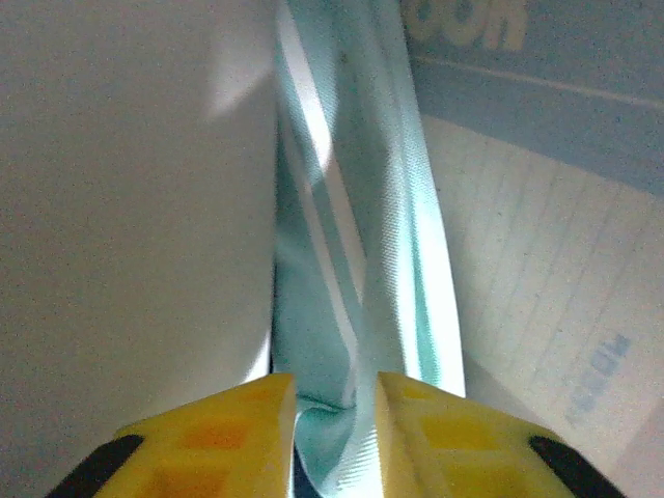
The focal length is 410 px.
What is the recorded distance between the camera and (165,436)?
6.4cm

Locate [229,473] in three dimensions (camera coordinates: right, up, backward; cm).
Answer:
(-1.4, -3.1, -5.6)

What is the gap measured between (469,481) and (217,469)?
3.6 cm

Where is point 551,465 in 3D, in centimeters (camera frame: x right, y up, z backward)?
(3.1, -3.1, -5.7)

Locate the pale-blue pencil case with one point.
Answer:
(354, 258)

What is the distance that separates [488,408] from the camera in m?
0.072

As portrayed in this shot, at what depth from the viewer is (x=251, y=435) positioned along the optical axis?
0.214 feet

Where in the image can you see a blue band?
(389,228)

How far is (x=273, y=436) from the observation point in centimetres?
6.6

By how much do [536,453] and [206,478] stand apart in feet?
0.159

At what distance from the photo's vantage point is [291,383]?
0.086 metres

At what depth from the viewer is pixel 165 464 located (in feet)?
0.191

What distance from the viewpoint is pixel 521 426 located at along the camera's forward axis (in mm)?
67

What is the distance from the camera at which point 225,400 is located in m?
0.076
